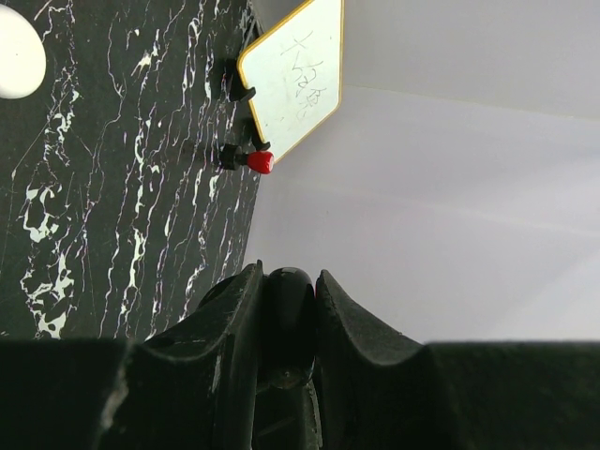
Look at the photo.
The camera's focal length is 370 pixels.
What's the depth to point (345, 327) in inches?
3.3 inches.
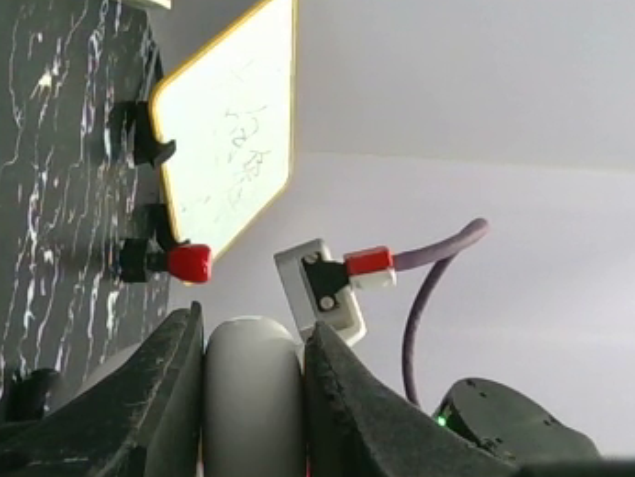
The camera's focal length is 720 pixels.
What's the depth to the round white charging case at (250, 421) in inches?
4.8 inches.
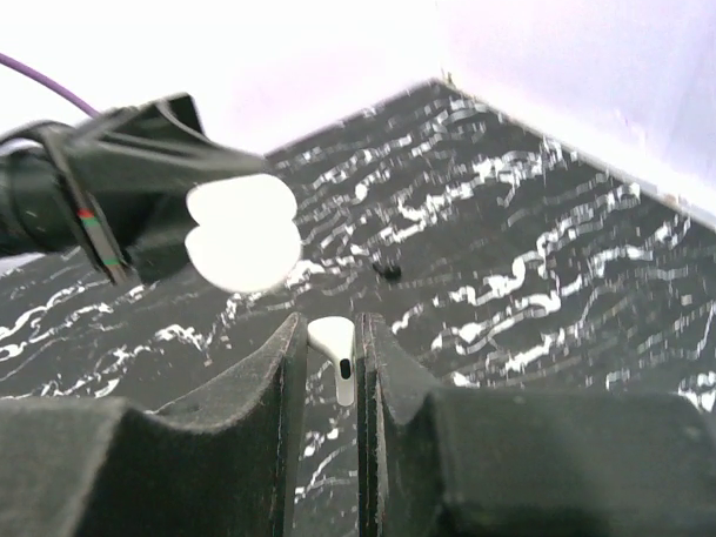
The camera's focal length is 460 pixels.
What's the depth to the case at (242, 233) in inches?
8.0 inches.
